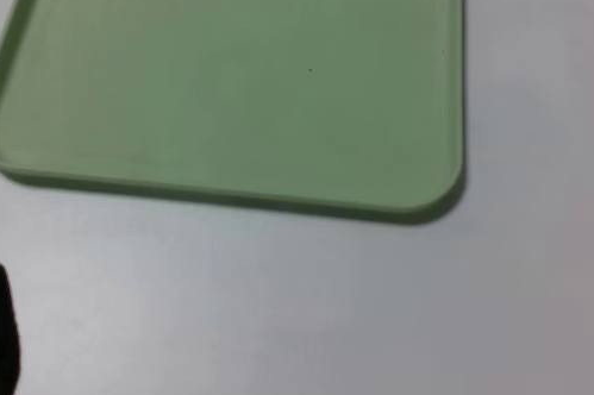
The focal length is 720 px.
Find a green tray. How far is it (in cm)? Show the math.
Position in the image: (256, 18)
Edge pixels: (5, 31), (463, 31)
Size in the image = 463 - 5 = 458 px
Actual size ≈ 27.0 cm
Distance from the camera = focal length · actual size / size in the image = 720 · 27.0 / 458 = 42.4 cm
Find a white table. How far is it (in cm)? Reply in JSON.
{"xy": [541, 18], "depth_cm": 43.9}
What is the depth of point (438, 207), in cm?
37.6
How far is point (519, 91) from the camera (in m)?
0.41
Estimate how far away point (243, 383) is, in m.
0.33
